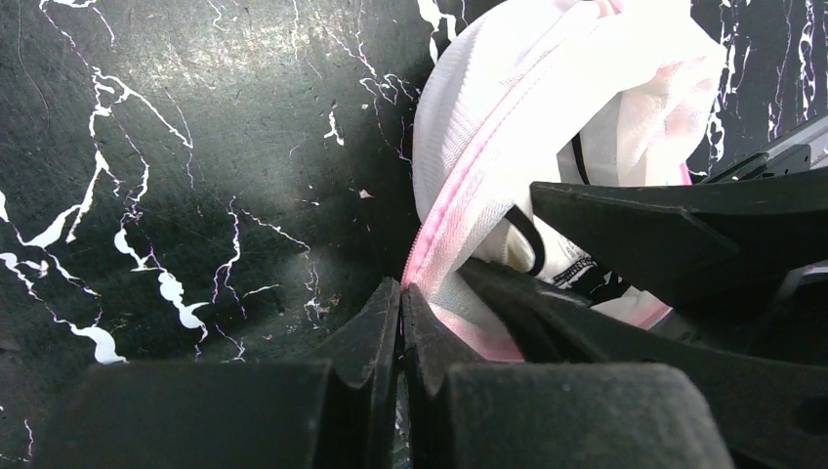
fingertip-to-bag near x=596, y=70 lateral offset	Right by 69 millimetres
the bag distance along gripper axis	58 millimetres
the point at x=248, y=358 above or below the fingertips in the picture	Below
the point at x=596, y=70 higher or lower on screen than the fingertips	Higher
